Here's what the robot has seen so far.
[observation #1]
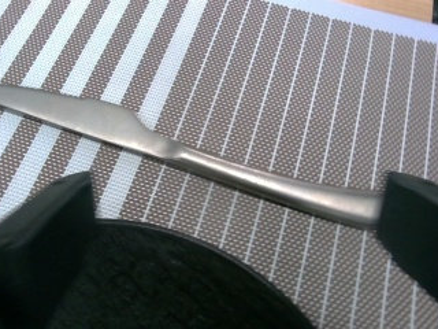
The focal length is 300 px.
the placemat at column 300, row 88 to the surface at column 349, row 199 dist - 6.5 centimetres.
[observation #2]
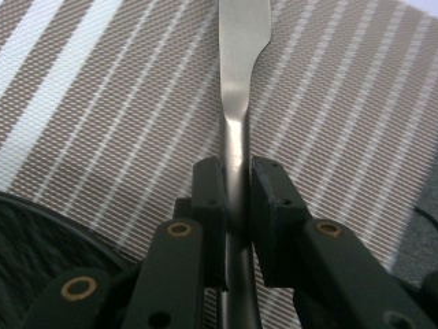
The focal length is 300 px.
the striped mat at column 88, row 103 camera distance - 12.0 centimetres.
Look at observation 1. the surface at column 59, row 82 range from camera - 15.8 centimetres.
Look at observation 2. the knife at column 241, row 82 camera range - 9.9 centimetres.
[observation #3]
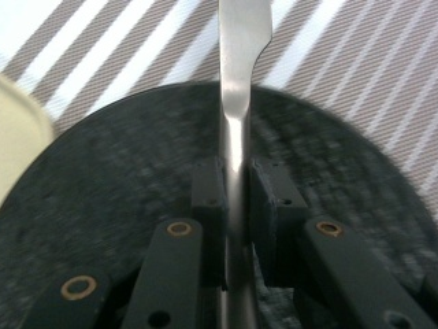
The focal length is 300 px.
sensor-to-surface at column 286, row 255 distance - 7.7 centimetres.
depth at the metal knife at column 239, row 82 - 11.0 centimetres.
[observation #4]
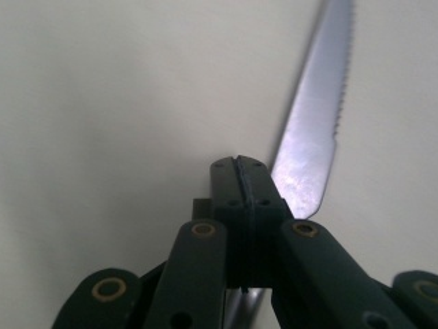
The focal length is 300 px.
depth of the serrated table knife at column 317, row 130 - 13.5 centimetres.
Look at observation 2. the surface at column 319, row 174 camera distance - 12.6 centimetres.
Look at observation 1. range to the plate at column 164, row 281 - 11.4 centimetres.
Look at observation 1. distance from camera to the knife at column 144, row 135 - 14.9 centimetres.
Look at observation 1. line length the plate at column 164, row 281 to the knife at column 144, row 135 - 7.2 centimetres.
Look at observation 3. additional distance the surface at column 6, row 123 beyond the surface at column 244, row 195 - 5.8 centimetres.
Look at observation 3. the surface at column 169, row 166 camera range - 13.9 centimetres.
